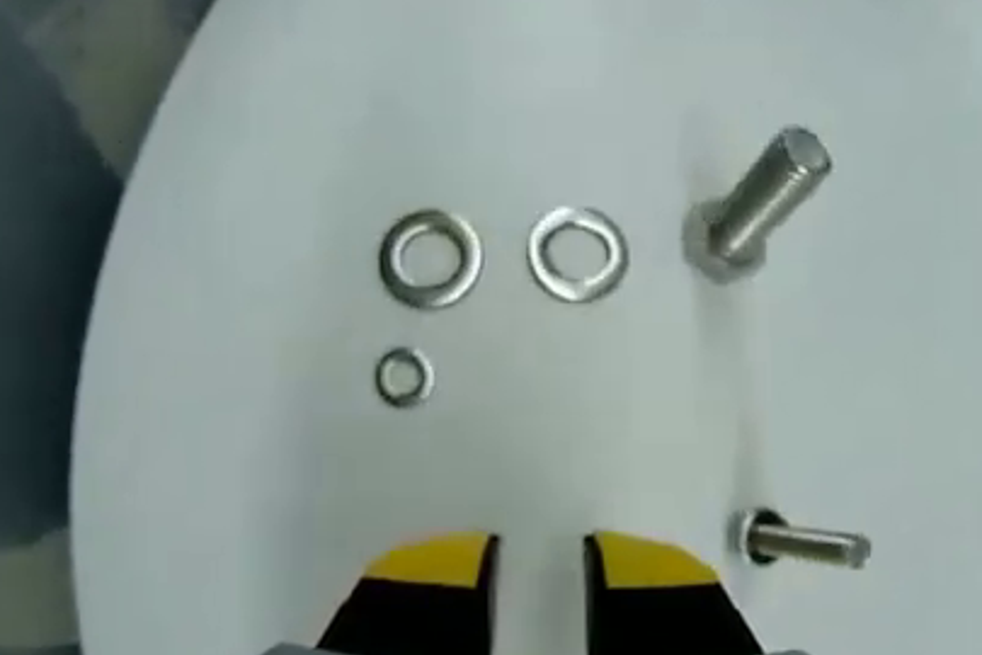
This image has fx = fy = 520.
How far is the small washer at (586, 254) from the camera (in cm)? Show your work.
Physical size ~ 3.5 cm
Endpoints: (529, 254), (626, 254)
Size in the image = 626 - 529 = 97 px
Distance = focal length * physical size / size in the image = 520 * 3.5 / 97 = 18.8 cm
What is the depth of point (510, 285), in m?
0.175
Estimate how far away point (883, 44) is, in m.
0.248
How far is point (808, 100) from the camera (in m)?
0.217
